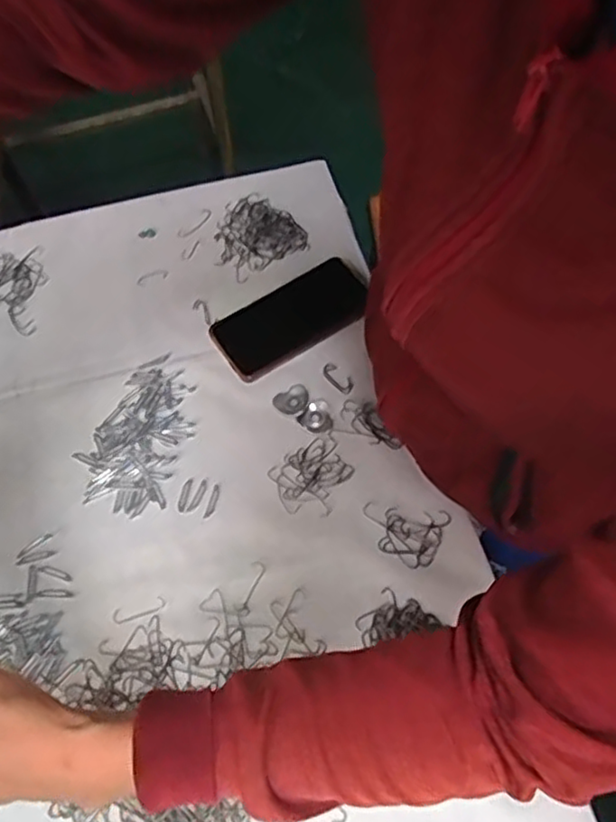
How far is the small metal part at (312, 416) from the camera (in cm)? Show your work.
Edge pixels: (296, 419), (333, 419)
Physical size ≈ 3.5 cm
Size in the image = 333 − 296 = 37 px
Focal length ≈ 650 px
Depth = focal length × physical size ÷ size in the image = 650 × 3.5 ÷ 37 = 61.5 cm
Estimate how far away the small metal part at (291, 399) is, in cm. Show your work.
Edge pixels: (275, 408), (307, 390)
Physical size ≈ 3.6 cm
Size in the image = √((307 − 275)² + (408 − 390)²) = 37 px
Depth = focal length × physical size ÷ size in the image = 650 × 3.6 ÷ 37 = 63.2 cm
